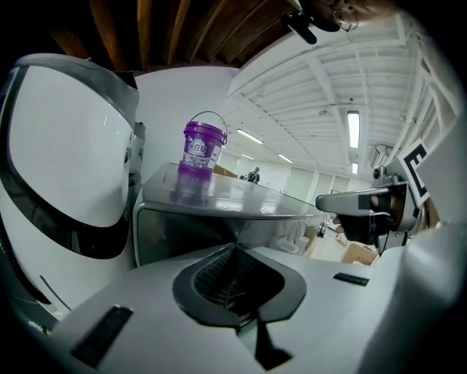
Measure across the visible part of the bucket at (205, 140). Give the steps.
Actual size ≈ 13.0 cm
Edges: (185, 140), (222, 145)
Apparent size = sqrt((222 - 185)^2 + (145 - 140)^2) = 37 px
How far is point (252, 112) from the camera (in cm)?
243.6
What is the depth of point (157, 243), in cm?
7.2
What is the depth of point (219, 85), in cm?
124.2
